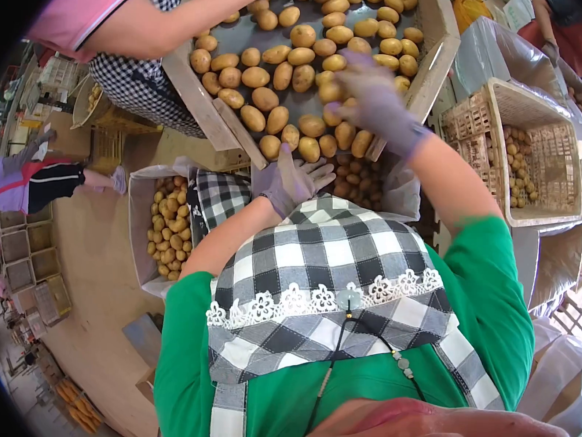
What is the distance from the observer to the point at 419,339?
0.145 metres

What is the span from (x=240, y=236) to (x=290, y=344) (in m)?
0.200

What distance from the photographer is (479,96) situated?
1.129 ft

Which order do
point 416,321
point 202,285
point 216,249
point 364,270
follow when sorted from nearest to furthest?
point 416,321
point 364,270
point 202,285
point 216,249

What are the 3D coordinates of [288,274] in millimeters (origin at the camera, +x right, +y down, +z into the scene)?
(-3, 52, 205)

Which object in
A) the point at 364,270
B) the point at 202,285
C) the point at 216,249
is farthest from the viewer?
the point at 216,249

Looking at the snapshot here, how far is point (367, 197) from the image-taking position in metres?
0.822

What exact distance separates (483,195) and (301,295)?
29.1 cm

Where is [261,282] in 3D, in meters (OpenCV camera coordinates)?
(-0.029, 0.060, 0.204)

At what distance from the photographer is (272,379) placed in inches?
5.24

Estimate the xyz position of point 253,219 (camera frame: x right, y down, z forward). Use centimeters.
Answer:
(-5.8, 0.2, 34.5)

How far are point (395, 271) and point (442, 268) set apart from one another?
0.216 ft

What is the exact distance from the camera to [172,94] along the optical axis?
1.262ft

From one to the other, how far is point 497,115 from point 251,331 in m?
0.590

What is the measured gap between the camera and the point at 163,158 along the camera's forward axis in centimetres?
134.2

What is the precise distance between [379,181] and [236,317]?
0.781 metres

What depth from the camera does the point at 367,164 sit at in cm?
83.0

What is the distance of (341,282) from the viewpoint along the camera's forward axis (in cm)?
20.8

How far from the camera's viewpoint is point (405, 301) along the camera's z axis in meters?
0.173

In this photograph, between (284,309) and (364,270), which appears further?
(364,270)

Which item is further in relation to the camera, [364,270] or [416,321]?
[364,270]

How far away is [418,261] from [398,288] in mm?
43
